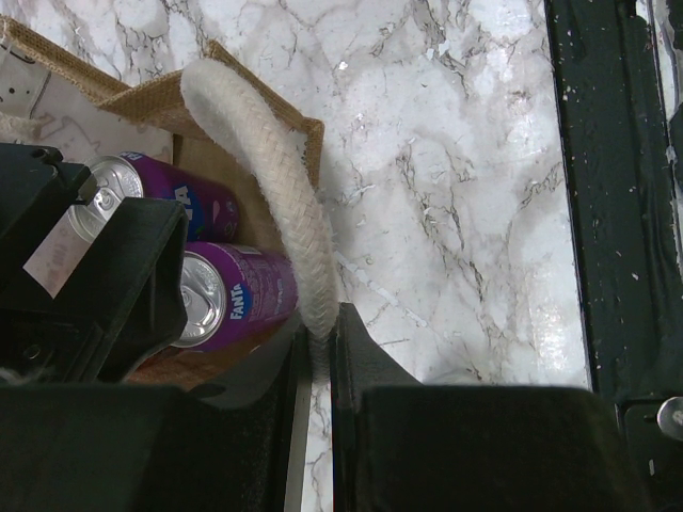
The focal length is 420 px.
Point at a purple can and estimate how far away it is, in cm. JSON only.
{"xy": [238, 290], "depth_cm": 23.2}
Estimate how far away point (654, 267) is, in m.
0.283
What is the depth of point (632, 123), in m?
0.286
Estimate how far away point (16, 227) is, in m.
0.102
